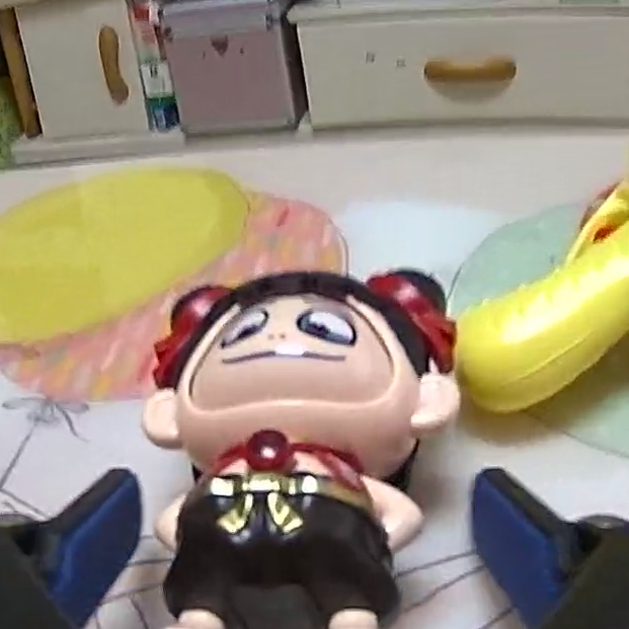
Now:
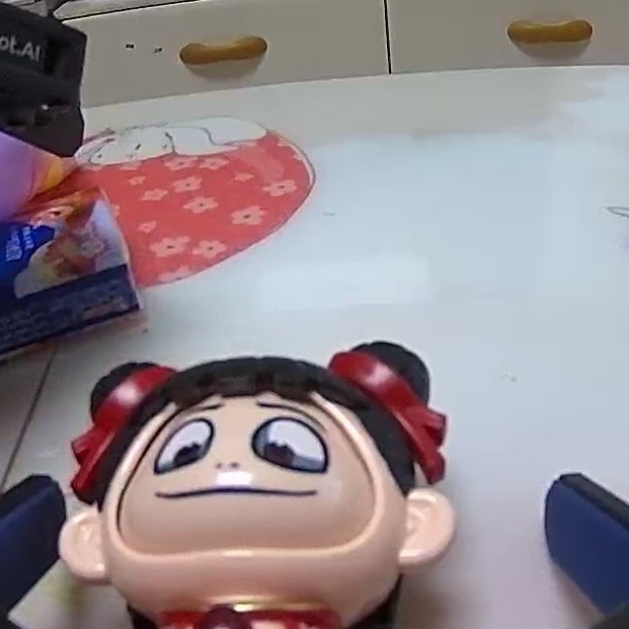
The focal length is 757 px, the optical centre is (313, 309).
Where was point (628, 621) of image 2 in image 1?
on the gripper
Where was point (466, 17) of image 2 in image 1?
out of view
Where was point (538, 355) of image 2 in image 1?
out of view
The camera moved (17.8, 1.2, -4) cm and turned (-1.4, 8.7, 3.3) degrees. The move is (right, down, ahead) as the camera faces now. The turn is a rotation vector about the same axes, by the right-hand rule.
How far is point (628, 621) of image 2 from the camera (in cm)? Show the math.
In image 1: it moves with the camera, so can't triangulate
Depth ≈ 6.8 cm
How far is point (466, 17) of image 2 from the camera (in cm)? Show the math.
In image 1: out of view, so can't triangulate
Depth ≈ 102.0 cm
